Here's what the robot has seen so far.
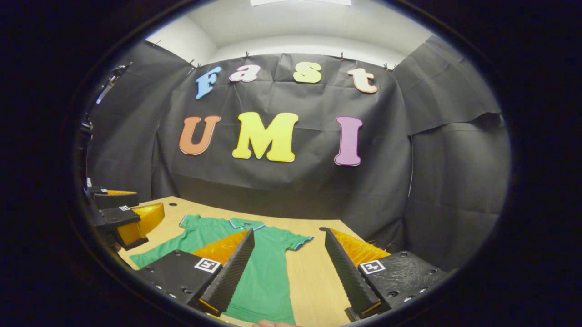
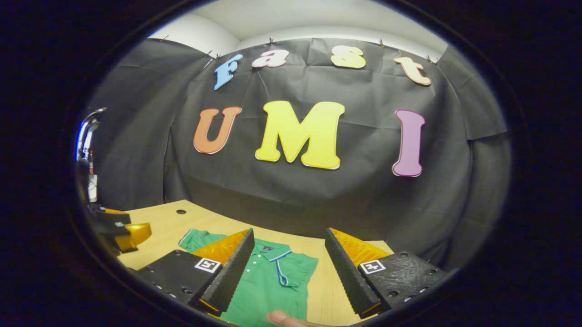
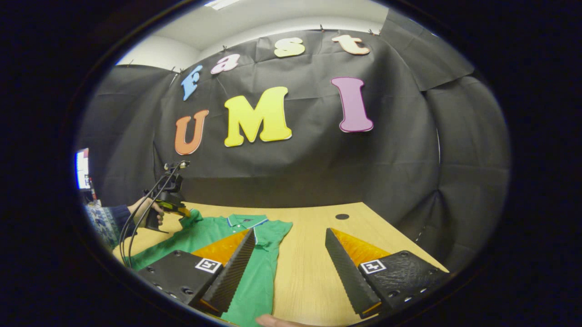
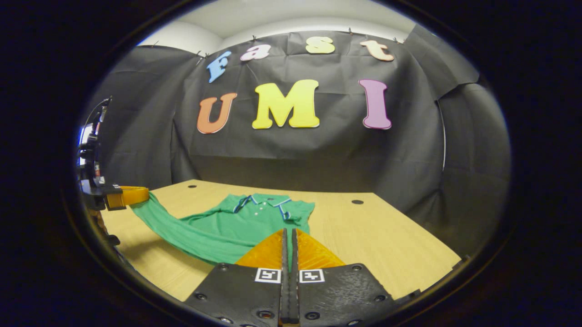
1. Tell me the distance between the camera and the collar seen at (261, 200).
56.5 cm
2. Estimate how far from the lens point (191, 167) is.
82.7 cm
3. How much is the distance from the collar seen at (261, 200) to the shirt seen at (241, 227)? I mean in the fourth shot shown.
20.1 cm
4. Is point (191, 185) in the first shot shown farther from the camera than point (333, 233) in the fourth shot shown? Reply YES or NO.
YES
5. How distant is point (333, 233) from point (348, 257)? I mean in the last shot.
11.2 cm
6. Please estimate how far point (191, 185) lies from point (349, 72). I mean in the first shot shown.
140.8 cm
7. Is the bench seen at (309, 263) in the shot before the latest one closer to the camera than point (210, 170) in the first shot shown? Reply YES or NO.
YES
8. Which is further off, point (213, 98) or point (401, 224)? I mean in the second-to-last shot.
point (213, 98)
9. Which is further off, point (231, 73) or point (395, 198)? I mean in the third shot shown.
point (231, 73)
